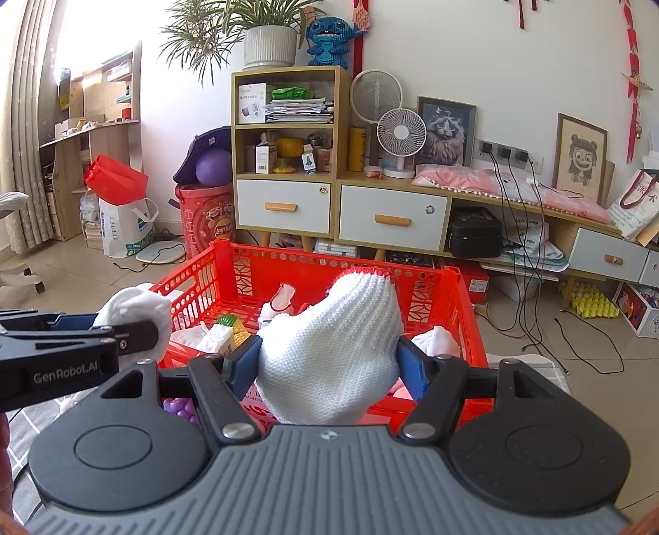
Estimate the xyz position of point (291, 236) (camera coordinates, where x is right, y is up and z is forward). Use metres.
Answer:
(-0.155, 0.128, 1.214)

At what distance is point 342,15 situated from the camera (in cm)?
95.2

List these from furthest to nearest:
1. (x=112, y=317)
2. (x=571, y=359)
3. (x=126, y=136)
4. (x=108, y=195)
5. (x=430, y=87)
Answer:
(x=126, y=136) > (x=108, y=195) > (x=430, y=87) > (x=571, y=359) > (x=112, y=317)

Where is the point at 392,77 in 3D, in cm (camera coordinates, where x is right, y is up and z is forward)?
(23.8, 73.1, 100.1)

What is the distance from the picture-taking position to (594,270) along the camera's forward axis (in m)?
0.898

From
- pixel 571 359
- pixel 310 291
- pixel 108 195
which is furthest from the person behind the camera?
pixel 108 195

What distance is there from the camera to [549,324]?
0.966 metres

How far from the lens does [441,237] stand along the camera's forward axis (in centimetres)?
101.5

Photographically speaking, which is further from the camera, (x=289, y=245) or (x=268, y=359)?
(x=289, y=245)

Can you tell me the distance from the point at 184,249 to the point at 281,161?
0.688 m

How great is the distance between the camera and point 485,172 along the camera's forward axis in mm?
1014

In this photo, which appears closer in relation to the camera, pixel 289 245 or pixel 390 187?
pixel 390 187

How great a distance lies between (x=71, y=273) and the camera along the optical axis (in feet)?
3.875

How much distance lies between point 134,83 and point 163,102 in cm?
28.8

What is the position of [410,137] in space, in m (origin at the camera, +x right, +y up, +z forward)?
(0.294, 0.478, 1.030)

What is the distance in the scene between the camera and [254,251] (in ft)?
1.546

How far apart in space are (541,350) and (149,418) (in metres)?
1.133

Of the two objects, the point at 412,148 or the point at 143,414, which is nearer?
the point at 143,414

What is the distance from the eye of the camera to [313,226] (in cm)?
109.8

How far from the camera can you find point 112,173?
1.081 metres

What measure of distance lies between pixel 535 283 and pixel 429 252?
1.511 ft

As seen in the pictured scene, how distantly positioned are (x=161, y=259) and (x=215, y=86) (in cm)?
85.7

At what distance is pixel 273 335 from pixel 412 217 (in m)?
0.957
